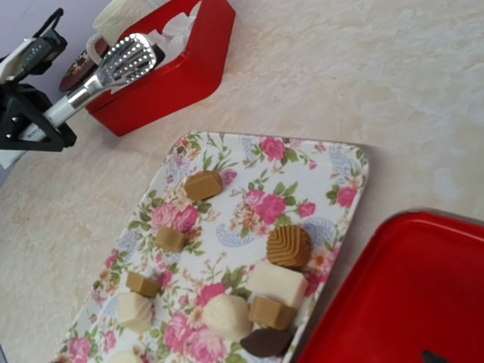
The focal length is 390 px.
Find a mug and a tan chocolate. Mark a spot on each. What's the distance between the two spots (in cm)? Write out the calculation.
Mug: pixel (119, 14), depth ≈ 58.4 cm
Tan chocolate: pixel (141, 285), depth ≈ 29.5 cm
Difference across the image ≈ 37.3 cm
Depth difference = 58.4 - 29.5 = 28.9 cm
Total distance = √(difference across the image² + depth difference²) = √(37.3² + 28.9²) = 47.2 cm
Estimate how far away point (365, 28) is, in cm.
34.2
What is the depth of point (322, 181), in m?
0.274
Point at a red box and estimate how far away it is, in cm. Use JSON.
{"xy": [185, 81], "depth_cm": 41.4}
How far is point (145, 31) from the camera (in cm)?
57.3
